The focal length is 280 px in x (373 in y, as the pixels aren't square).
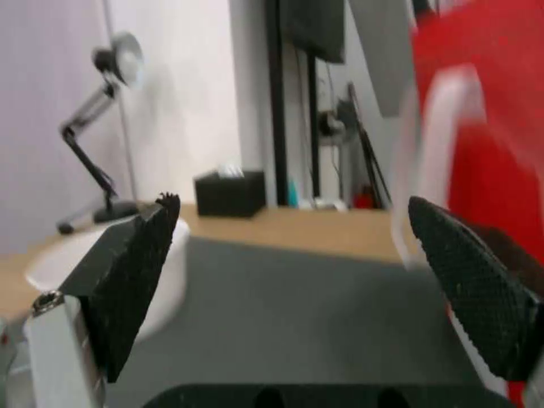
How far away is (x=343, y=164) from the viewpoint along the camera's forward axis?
2140 millimetres

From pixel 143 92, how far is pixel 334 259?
0.912 m

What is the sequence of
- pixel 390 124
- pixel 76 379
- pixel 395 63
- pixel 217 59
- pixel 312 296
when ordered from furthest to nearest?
1. pixel 390 124
2. pixel 395 63
3. pixel 217 59
4. pixel 312 296
5. pixel 76 379

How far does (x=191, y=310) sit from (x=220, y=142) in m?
0.595

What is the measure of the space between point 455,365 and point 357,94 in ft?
9.464

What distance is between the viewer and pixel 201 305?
19.24 inches

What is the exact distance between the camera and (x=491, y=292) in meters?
0.078

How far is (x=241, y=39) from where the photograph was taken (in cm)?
95.2

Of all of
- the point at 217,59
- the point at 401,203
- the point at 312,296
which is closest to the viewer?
the point at 401,203

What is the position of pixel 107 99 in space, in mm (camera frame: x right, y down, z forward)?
(-569, -266, 942)

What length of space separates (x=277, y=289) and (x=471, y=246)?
441 millimetres

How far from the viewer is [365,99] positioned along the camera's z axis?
292.2 centimetres

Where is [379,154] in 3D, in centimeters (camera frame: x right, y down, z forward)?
(114.2, -39.3, 298.4)

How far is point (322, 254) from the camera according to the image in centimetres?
60.6

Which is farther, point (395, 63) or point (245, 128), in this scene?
point (395, 63)

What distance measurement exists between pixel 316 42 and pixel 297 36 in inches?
7.92

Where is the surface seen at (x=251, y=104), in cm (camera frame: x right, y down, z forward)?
(-8.0, -27.5, 103.0)

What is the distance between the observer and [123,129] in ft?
3.702

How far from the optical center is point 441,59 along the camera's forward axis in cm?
20.8

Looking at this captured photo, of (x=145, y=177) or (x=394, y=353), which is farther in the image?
(x=145, y=177)

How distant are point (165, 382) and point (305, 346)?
0.188 m

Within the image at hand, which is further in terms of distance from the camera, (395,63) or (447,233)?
(395,63)

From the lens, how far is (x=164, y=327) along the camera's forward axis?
44.8cm
